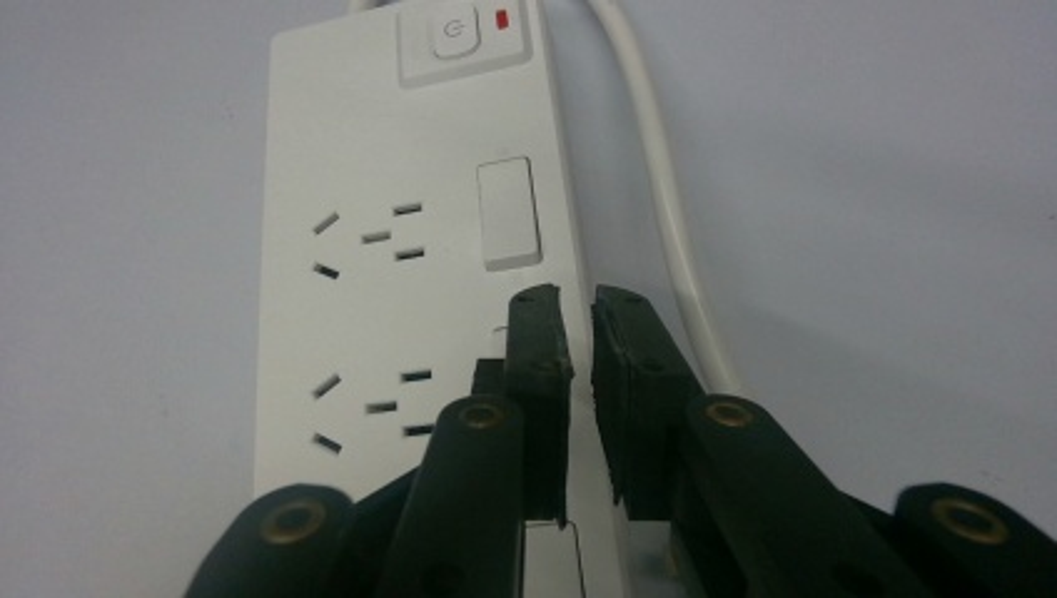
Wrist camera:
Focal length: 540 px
the white rocker switch at [504, 178] measured width (centimetres): 1.3
sensor-to-square power button at [464, 38] distance (centimetres): 15.3
